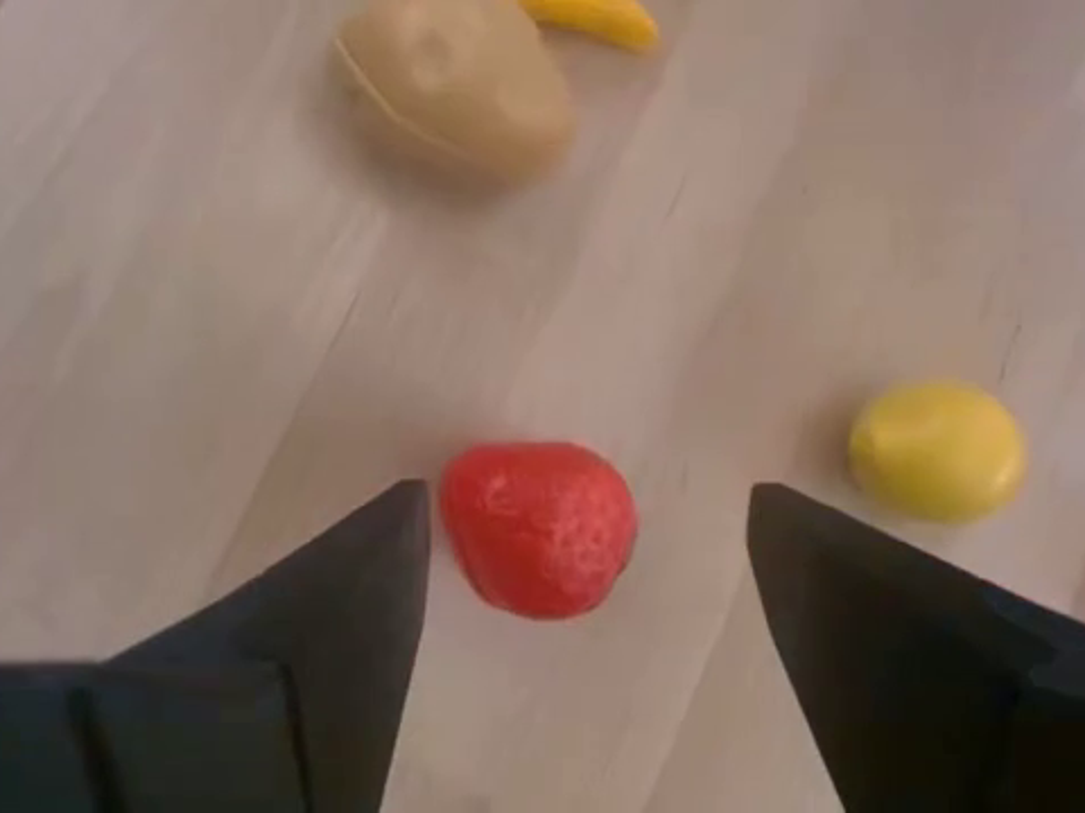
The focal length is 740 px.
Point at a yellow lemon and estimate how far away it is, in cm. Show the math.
Location: (936, 448)
Endpoints: (846, 451), (1025, 451)
Apparent span = 1025 - 846 = 179 px
Actual span ~ 5.0 cm
Depth = focal length * actual span / apparent span = 740 * 5.0 / 179 = 20.7 cm
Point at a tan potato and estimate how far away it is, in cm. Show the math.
Location: (457, 89)
Endpoints: (353, 93), (568, 93)
Apparent span = 568 - 353 = 215 px
Actual span ~ 4.7 cm
Depth = focal length * actual span / apparent span = 740 * 4.7 / 215 = 16.2 cm
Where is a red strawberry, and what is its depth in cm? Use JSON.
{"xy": [536, 525], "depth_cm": 15.9}
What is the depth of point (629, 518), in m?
0.169
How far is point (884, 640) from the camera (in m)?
0.071
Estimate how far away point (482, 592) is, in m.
0.172
